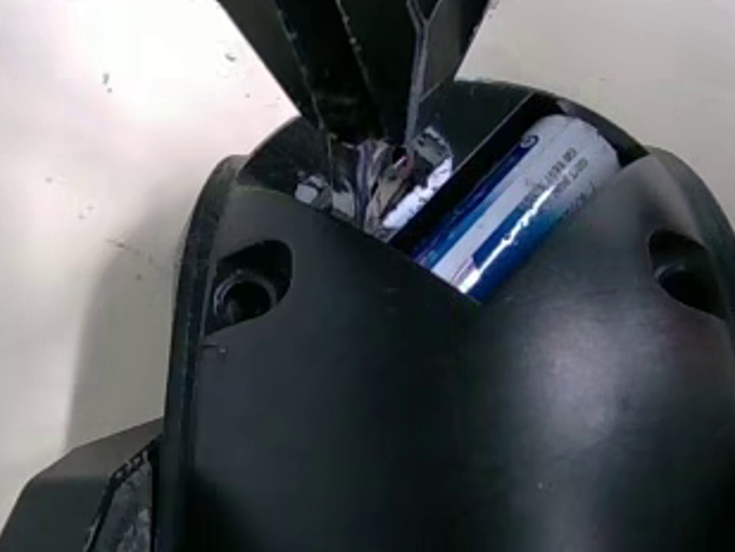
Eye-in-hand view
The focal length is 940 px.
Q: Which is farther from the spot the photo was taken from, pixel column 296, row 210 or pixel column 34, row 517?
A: pixel column 296, row 210
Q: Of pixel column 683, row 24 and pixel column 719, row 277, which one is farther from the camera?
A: pixel column 683, row 24
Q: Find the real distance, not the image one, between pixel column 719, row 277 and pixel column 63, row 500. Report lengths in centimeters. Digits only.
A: 6.3
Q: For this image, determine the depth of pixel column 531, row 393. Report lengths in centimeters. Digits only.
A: 8.2
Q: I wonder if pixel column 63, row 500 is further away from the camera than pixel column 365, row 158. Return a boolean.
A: False
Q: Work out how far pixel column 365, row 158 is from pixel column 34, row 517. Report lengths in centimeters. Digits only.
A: 4.8
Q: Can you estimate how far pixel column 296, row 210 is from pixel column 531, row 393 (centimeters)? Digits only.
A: 2.9
